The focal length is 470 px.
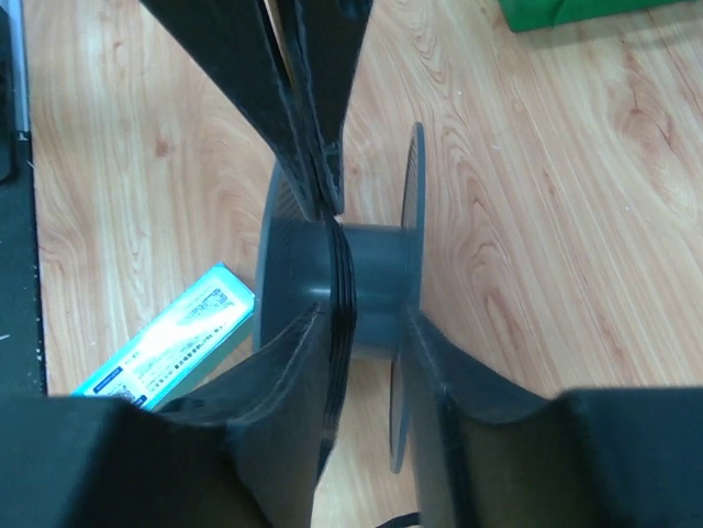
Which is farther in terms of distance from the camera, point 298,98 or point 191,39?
point 298,98

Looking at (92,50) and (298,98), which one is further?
(92,50)

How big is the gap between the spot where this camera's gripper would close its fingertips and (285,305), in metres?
0.057

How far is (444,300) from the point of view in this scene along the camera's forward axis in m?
0.383

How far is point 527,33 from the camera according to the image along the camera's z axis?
0.456 m

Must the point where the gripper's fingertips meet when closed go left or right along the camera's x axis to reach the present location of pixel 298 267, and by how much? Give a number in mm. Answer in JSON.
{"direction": "left", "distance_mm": 23}

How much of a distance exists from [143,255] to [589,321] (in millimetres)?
373

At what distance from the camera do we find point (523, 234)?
396 mm

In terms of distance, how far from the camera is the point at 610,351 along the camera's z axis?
1.199ft

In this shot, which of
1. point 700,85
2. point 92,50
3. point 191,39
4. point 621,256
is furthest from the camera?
point 92,50

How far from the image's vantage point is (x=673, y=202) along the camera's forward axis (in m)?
0.399

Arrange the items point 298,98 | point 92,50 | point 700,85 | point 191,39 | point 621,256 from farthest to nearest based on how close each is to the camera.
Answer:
point 92,50, point 700,85, point 621,256, point 298,98, point 191,39

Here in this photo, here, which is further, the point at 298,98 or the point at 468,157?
the point at 468,157

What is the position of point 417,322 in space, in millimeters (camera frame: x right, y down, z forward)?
(18, 15, 124)

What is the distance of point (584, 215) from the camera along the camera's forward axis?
1.311ft

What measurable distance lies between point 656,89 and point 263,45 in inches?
18.71

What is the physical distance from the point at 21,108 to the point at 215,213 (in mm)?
222

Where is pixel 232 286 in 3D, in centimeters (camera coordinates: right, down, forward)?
(-8.7, 1.7, 35.1)

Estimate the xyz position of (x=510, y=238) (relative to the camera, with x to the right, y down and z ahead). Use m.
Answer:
(0.135, -0.022, 0.396)

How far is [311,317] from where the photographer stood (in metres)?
0.133

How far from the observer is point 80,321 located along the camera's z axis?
390 millimetres

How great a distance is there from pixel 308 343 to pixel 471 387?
0.136ft

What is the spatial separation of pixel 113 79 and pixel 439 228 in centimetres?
34.2

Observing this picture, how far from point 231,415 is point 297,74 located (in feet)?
0.232

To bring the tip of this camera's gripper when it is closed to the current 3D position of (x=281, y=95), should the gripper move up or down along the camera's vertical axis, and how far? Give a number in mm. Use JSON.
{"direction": "up", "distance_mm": 54}

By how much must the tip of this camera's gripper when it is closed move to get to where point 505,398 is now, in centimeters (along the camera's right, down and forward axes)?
(2.5, 0.5, -7.4)

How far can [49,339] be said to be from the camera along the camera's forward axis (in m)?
0.386
